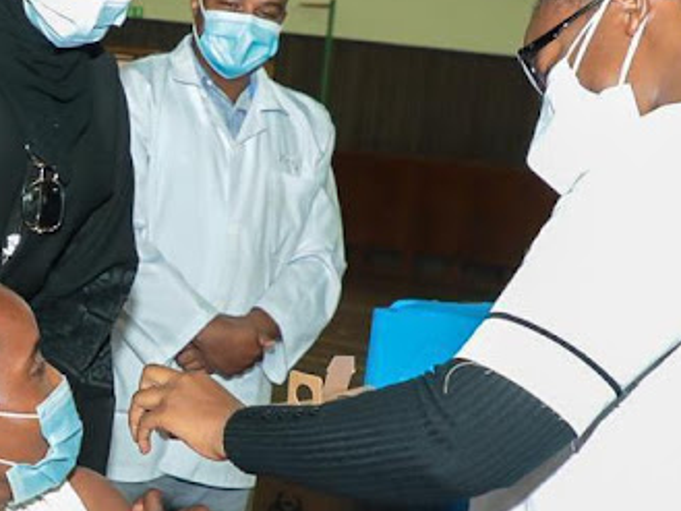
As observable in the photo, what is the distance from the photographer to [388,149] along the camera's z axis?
17213 millimetres

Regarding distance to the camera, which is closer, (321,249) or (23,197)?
(23,197)

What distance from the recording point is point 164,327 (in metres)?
3.14

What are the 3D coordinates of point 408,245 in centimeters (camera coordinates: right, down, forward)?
(70, -10, 1571)

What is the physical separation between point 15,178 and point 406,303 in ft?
2.00

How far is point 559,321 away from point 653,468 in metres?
0.18

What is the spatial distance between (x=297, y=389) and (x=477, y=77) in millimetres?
14907

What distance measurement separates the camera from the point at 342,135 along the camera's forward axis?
677 inches

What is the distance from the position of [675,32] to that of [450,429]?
0.49 metres

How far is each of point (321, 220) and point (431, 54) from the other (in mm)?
13510

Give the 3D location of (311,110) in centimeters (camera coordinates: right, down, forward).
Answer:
(-7, -34, 362)

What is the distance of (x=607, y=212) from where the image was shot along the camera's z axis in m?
1.39

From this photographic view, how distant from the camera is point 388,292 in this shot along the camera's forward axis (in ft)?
45.8

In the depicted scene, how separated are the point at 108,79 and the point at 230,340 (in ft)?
2.80

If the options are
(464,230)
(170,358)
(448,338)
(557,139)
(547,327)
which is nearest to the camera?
(547,327)

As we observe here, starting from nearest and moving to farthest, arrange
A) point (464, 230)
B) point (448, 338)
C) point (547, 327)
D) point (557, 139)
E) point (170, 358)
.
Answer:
point (547, 327)
point (557, 139)
point (448, 338)
point (170, 358)
point (464, 230)

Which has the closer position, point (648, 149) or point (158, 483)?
point (648, 149)

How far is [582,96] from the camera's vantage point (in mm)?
1662

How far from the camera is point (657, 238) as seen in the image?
54.2 inches

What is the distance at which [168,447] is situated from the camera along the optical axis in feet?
10.4

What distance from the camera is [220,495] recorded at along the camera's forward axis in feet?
10.8

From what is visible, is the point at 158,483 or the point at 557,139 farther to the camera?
the point at 158,483

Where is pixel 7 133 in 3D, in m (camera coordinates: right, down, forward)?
(-0.48, -0.18, 2.18)
